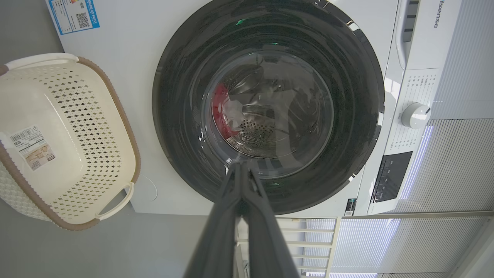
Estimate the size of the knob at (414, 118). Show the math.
True size ≈ 4.9 cm
Edges: (411, 128), (419, 103)
Apparent size = √((419 − 411)² + (128 − 103)²) = 26 px
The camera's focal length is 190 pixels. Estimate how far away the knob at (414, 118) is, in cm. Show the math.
Depth = focal length × true size ÷ apparent size = 190 × 4.9 ÷ 26 = 35.8 cm
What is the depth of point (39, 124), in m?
0.357
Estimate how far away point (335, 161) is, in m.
0.394
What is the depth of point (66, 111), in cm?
39.4
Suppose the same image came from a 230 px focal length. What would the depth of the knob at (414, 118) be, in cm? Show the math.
Depth = focal length × true size ÷ apparent size = 230 × 4.9 ÷ 26 = 43.3 cm
